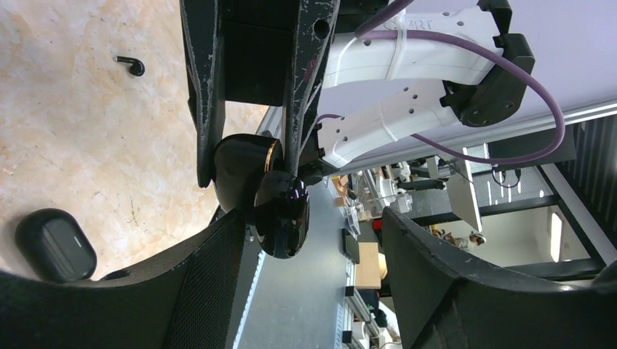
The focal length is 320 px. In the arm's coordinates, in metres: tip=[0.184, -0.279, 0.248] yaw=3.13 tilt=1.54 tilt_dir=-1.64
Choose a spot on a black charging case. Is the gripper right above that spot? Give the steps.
Black charging case: pixel (54, 246)
Going straight down, the gripper lands at: (26, 283)
Gap right in the image: about -0.006 m, ignoring height (the point only appears right of the landing spot because of the viewpoint)
Gap up in the image: about 0.021 m
Image right, in the arm's axes = (cos(yaw), sin(yaw)) = (cos(3.13), sin(3.13)) = (-1.000, 0.012)
Image up, in the arm's axes = (-sin(yaw), cos(yaw)) = (-0.012, -1.000)
Move = gap right * image right + gap up * image up = -0.006 * (-1.000, 0.012) + 0.021 * (-0.012, -1.000) = (0.006, -0.021) m
Target = tip + move = (0.184, -0.279) + (0.006, -0.021) = (0.190, -0.300) m
Distance to move = sqrt(0.006^2 + (-0.021)^2) = 0.022 m
Lined up (within 0.02 m)? 0.022 >= 0.02, so no
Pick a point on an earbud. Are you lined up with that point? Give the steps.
Earbud: pixel (137, 68)
Going straight down, the gripper lands at: (26, 283)
Gap right in the image: about -0.014 m, ignoring height (the point only appears right of the landing spot because of the viewpoint)
Gap up in the image: about 0.239 m
Image right, in the arm's axes = (cos(yaw), sin(yaw)) = (cos(3.13), sin(3.13)) = (-1.000, 0.012)
Image up, in the arm's axes = (-sin(yaw), cos(yaw)) = (-0.012, -1.000)
Move = gap right * image right + gap up * image up = -0.014 * (-1.000, 0.012) + 0.239 * (-0.012, -1.000) = (0.011, -0.239) m
Target = tip + move = (0.184, -0.279) + (0.011, -0.239) = (0.195, -0.518) m
Distance to move = sqrt(0.011^2 + (-0.239)^2) = 0.239 m
Lined up (within 0.02 m)? 0.239 >= 0.02, so no
